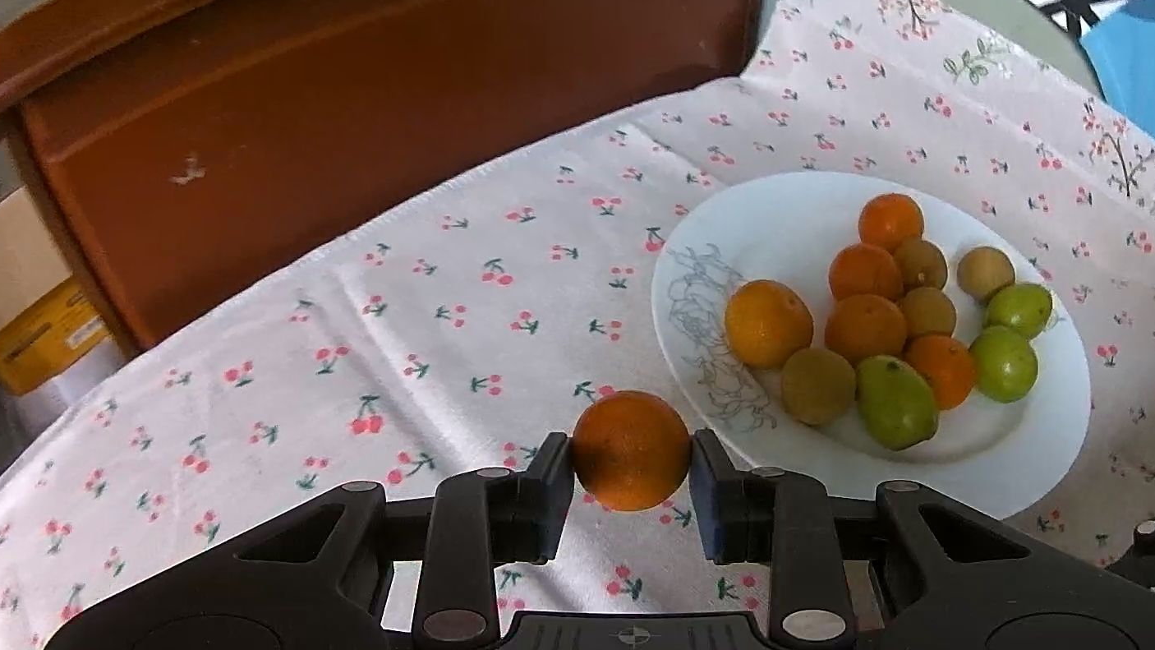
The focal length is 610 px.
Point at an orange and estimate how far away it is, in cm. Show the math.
Pixel: (769, 321)
Endpoints: (731, 350), (798, 297)
Apparent span = √((798 - 731)² + (350 - 297)²) = 85 px
True span ≈ 3.1 cm
Depth = focal length × true span / apparent span = 610 × 3.1 / 85 = 22.2 cm
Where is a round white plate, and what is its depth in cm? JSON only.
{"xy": [993, 455], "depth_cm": 19.7}
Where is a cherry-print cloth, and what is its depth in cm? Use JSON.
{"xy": [459, 329], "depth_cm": 24.1}
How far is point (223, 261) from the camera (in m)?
0.235
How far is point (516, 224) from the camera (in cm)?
28.8
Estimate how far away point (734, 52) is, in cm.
41.0
